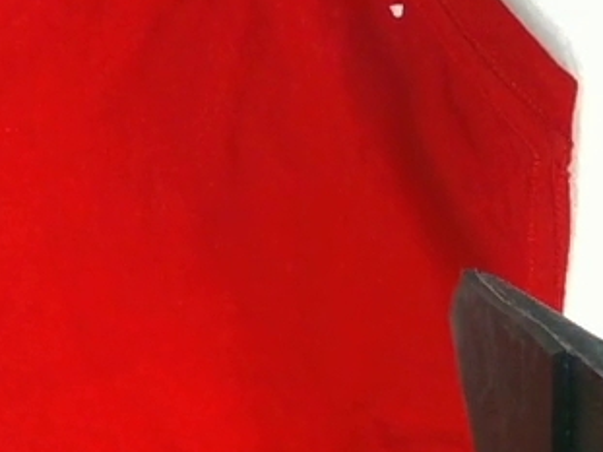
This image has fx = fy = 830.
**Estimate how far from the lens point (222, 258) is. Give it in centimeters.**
about 29.2 cm

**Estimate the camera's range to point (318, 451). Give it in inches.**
about 11.5 in

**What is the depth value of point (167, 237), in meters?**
about 0.297 m

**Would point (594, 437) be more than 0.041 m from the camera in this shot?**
yes

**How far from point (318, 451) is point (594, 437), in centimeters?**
about 20.9 cm

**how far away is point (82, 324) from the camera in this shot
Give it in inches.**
about 12.3 in

